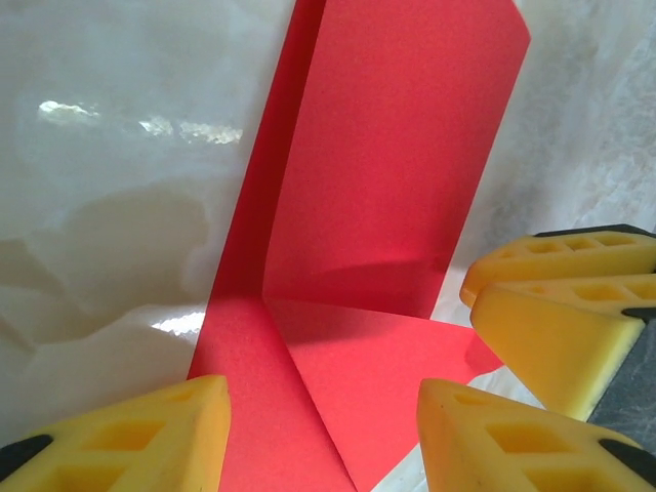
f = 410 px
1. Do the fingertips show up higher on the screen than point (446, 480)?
Yes.
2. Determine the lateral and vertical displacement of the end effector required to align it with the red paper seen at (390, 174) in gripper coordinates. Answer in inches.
0.7 inches to the right, 1.6 inches up.
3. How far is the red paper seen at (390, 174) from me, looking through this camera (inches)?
Approximately 4.6 inches.
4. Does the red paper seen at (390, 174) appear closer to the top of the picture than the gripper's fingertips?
Yes.
